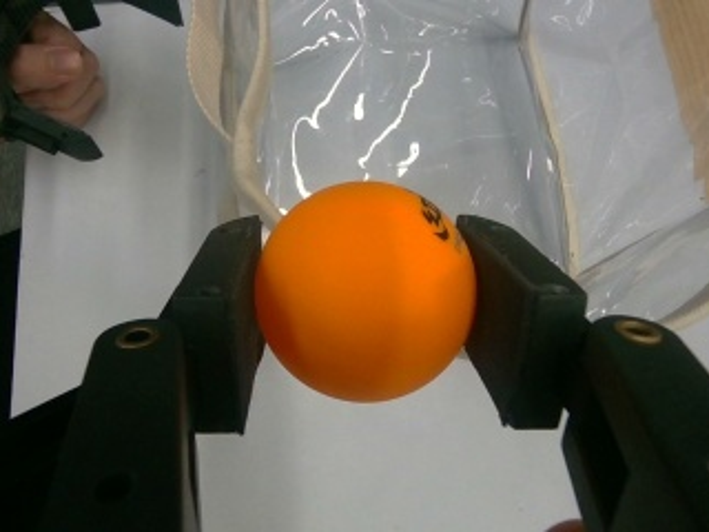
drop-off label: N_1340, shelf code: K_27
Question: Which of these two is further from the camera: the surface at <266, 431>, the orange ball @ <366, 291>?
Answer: The surface at <266, 431>

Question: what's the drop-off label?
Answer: it's N_1340

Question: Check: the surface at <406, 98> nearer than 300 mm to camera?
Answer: Nope

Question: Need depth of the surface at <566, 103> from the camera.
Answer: 375 mm

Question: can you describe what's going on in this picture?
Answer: a dark two-jawed gripper is holding an orange ball over a white surface. behind it there's a clear plastic bag with cream-colored trim and straps. part of someone's hand shows near the top left, next to another dark piece of equipment.

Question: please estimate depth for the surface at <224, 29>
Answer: 193 mm

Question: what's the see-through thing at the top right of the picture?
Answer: it's a clear plastic bag with cream-colored edging.

